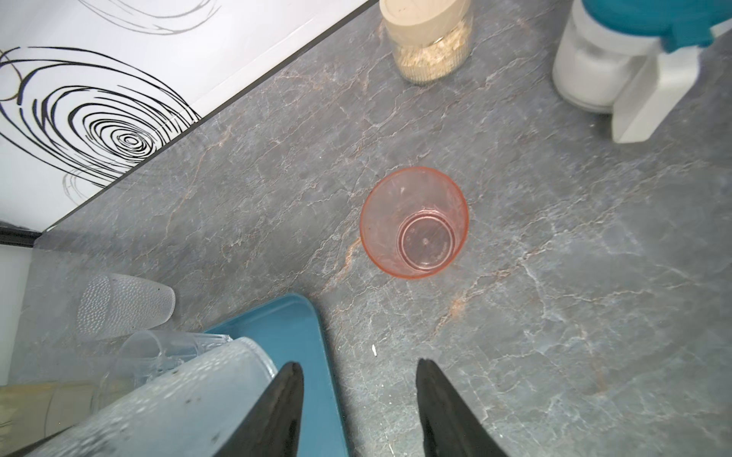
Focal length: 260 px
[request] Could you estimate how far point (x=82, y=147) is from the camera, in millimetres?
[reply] 481 mm.
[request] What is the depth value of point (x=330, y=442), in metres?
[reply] 0.230 m.
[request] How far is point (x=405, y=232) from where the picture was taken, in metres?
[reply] 0.248 m.
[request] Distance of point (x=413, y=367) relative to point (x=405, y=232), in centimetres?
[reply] 11.2 cm.
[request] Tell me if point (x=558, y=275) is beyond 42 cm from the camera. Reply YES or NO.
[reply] NO.
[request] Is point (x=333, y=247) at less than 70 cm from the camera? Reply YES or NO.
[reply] YES.
